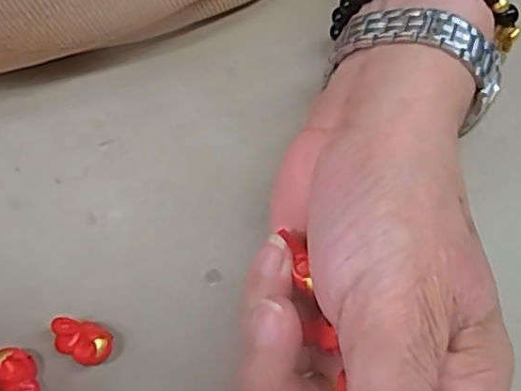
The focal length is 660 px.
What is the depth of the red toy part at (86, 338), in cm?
23.0
